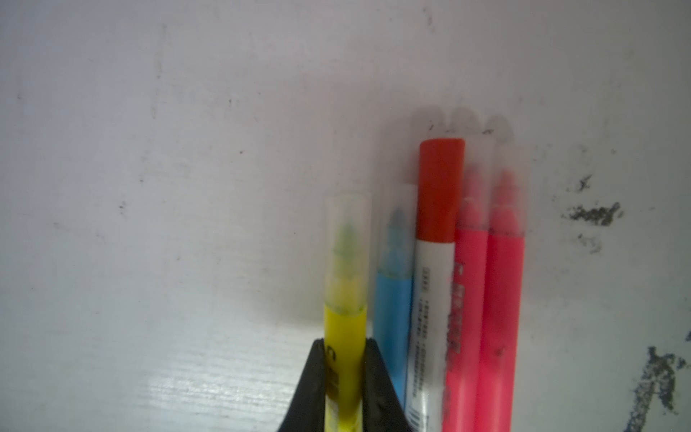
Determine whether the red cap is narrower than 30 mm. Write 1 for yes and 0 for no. 1
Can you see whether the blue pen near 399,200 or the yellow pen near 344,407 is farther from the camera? the blue pen
